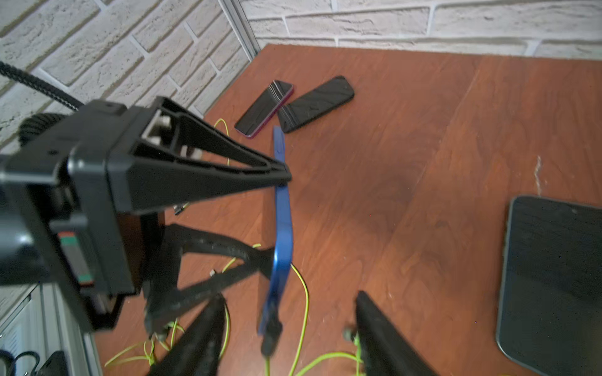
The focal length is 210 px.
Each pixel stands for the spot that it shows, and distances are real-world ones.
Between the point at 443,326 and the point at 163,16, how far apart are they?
698mm

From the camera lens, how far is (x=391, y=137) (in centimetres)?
31.3

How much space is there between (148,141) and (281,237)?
0.219 ft

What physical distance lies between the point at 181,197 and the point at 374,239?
23.1 cm

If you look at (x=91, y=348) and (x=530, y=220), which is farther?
(x=91, y=348)

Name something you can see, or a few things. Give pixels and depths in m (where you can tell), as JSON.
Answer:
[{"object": "earphone plug", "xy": [269, 338]}, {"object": "blue-edged phone", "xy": [283, 228], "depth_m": 0.102}, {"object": "tabletop", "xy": [406, 162], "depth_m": 0.286}]

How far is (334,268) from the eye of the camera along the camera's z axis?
0.846 feet

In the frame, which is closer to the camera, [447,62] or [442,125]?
[442,125]

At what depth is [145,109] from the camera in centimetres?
10.4

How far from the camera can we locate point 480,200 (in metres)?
0.235

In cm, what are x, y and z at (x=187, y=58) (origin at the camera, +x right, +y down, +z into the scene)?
(-26.2, -29.8, 53.5)

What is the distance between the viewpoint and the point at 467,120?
0.283 m

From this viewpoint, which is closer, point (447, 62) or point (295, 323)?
point (295, 323)

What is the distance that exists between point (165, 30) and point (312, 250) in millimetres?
558

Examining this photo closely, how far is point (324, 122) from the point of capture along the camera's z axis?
0.376 meters

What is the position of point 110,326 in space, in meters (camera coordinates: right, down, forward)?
(-0.102, 0.076, 0.120)

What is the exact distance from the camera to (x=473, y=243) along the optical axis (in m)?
0.220

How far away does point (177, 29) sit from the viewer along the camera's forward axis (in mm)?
501
